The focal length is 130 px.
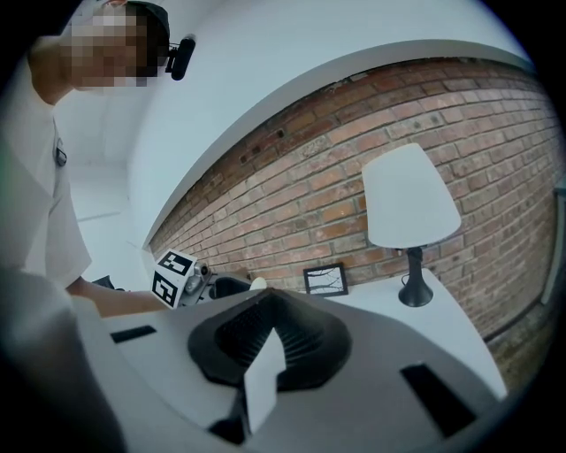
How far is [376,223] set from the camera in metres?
0.242

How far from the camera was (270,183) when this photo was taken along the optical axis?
0.507m

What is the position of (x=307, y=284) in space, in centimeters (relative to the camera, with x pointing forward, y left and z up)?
(47.3, -9.9, -22.1)

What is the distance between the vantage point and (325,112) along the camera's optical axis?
362 millimetres

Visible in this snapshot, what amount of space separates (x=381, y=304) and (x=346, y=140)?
1.635 ft

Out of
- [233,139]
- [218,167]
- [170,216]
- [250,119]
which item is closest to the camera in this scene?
[250,119]

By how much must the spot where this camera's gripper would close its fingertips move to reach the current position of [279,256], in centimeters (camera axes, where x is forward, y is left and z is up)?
(44.3, 0.0, -7.5)

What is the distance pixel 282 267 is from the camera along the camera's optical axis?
0.552 metres

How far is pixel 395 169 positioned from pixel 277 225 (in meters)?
0.419

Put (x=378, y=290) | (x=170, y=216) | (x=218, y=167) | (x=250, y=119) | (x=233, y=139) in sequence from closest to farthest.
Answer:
(x=378, y=290) → (x=250, y=119) → (x=233, y=139) → (x=218, y=167) → (x=170, y=216)

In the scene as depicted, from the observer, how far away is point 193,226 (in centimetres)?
81.8

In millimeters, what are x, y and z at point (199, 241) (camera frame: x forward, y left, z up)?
(816, 546, -110)

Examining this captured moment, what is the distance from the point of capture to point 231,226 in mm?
644

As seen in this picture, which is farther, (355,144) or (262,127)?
(262,127)

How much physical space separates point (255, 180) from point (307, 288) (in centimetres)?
47.7

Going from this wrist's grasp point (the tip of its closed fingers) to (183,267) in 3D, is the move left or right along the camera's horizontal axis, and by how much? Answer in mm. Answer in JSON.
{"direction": "left", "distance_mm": 168}

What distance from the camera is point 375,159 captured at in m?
0.210

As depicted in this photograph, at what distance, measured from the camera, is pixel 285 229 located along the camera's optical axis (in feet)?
1.689

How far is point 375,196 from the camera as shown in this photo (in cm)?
23.4

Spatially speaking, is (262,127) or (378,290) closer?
(378,290)

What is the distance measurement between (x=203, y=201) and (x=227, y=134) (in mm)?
440

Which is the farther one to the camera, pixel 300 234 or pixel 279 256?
pixel 279 256

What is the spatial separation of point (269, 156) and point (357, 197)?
0.354m

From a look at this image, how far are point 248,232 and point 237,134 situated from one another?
410mm

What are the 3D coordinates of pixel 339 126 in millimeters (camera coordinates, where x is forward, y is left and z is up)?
(355, -190, 323)

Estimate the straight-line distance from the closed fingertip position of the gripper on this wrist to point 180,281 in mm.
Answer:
171

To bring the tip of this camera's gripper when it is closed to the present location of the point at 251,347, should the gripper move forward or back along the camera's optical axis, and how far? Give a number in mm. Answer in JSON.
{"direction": "back", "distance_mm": 33}
